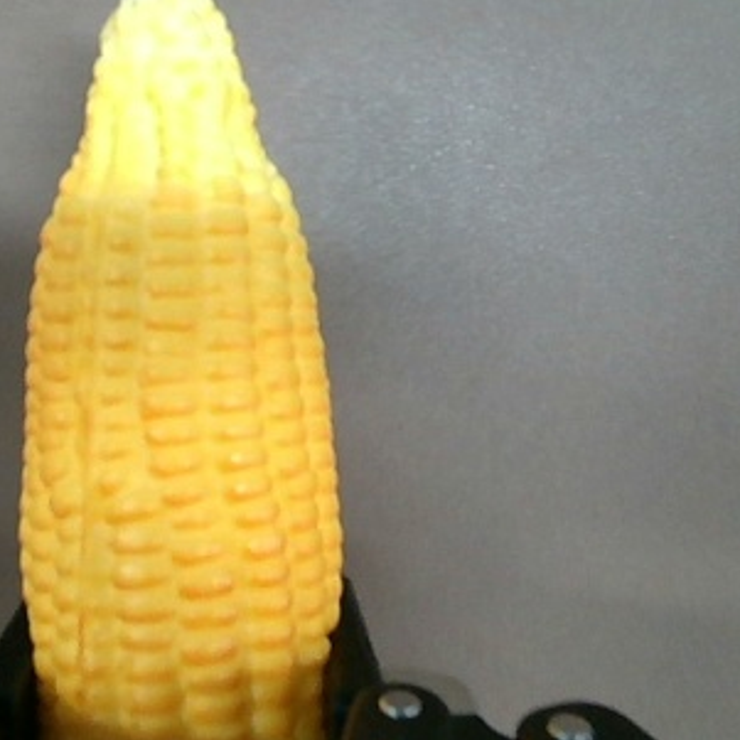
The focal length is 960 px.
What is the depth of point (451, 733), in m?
0.111
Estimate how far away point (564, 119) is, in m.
0.188
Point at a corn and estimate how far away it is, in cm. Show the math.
Position in the image: (183, 542)
Endpoints: (28, 413), (328, 413)
Size in the image = 328 - 28 = 300 px
Actual size ≈ 4.1 cm
Depth = focal length * actual size / size in the image = 960 * 4.1 / 300 = 13.1 cm
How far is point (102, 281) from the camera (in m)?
0.126
